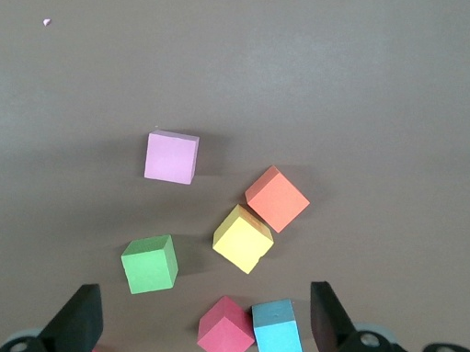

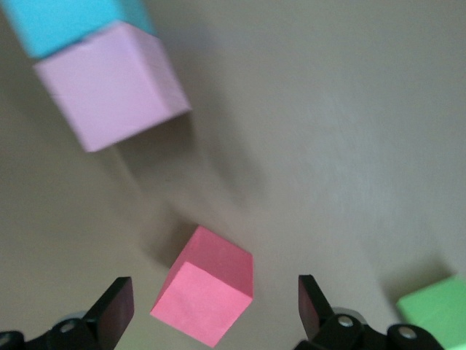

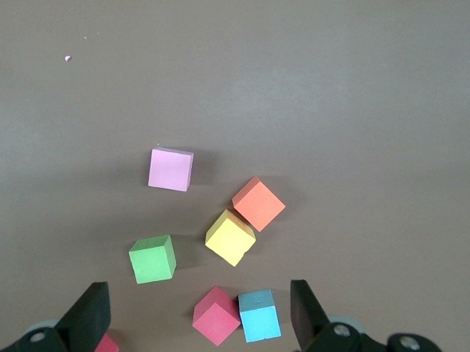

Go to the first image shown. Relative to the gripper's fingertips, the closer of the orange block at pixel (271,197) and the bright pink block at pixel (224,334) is the orange block.
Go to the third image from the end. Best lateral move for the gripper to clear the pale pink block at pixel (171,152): right.
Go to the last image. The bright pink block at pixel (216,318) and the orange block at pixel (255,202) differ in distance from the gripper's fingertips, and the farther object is the bright pink block.
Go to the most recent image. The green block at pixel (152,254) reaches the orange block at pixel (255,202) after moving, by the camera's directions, 16.7 centimeters to the right, 8.6 centimeters up and 1.0 centimeters back.
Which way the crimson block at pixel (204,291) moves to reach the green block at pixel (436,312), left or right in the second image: right.
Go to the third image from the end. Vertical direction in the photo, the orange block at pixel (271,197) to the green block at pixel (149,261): down.
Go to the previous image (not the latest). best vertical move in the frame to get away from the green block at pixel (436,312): up
